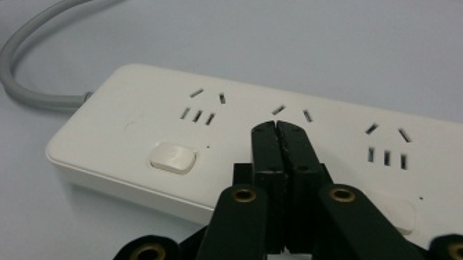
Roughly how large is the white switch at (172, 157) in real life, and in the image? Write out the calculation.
True size ≈ 1.9 cm
Edge pixels: (152, 152), (194, 163)
Size in pixels = √((194 − 152)² + (163 − 152)²) = 43 px
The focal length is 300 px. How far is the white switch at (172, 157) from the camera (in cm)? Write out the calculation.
Distance from the camera = focal length × true size / size in pixels = 300 × 1.9 / 43 = 13.3 cm
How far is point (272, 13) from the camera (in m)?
0.252
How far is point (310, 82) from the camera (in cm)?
19.3
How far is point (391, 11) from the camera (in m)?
0.248
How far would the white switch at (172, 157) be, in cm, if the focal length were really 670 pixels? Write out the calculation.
Distance from the camera = focal length × true size / size in pixels = 670 × 1.9 / 43 = 29.6 cm
